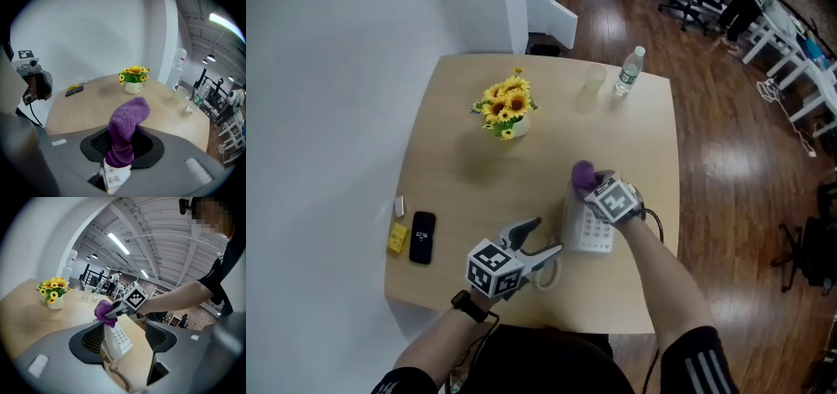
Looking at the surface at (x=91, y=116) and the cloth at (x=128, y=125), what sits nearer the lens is the cloth at (x=128, y=125).
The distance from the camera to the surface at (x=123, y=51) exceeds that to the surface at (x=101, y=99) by 240 mm.
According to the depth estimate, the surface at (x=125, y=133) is 75 mm from the camera.
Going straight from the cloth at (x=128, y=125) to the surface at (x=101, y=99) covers 312 mm.
